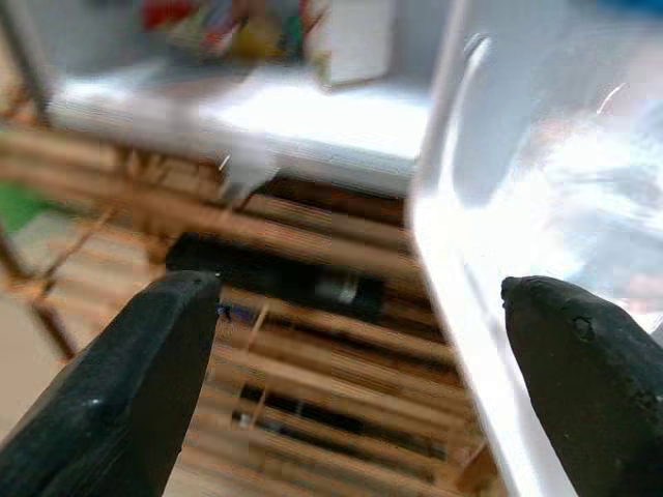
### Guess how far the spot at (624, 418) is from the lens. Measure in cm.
6.2 centimeters

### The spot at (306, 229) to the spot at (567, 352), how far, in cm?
24.5 centimeters

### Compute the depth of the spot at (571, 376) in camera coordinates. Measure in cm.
7.4 centimeters

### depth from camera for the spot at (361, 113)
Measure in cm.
33.6 centimeters

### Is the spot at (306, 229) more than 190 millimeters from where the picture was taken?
yes

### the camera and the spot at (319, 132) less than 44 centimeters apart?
yes

